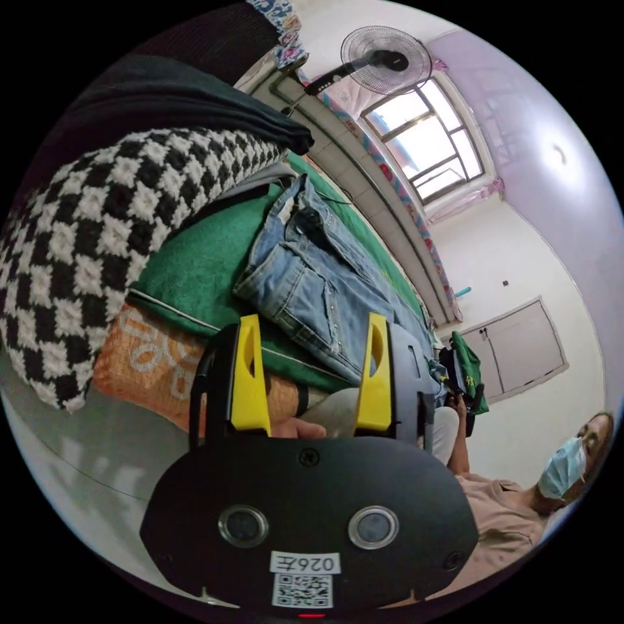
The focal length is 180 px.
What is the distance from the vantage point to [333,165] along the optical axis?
3.922ft

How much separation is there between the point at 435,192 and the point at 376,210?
10.636ft

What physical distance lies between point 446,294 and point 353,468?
304.0cm

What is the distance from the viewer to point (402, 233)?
1.639 metres

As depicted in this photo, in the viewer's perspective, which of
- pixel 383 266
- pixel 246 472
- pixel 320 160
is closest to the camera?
pixel 246 472

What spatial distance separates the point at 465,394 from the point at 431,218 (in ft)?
13.789

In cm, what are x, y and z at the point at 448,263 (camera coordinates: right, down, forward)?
(284.0, -116.1, 315.6)

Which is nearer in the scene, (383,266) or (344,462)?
(344,462)

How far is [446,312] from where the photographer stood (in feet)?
8.834

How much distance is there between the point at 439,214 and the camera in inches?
127.15

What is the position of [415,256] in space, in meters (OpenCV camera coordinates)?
(1.162, -0.714, 1.849)

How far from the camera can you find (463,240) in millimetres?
2999

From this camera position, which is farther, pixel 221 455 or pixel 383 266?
pixel 383 266

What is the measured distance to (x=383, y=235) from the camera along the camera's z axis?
1689 millimetres

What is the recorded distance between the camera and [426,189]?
3051 mm

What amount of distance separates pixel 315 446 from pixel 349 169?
1744mm

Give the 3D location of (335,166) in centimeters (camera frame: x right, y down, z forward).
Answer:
(17.5, -125.3, 120.3)

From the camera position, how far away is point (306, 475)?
0.042 meters

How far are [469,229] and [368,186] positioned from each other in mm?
3528

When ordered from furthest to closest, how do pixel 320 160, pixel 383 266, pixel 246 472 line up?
1. pixel 320 160
2. pixel 383 266
3. pixel 246 472

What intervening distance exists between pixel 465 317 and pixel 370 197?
109.59 inches

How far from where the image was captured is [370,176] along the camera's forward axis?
4.022ft
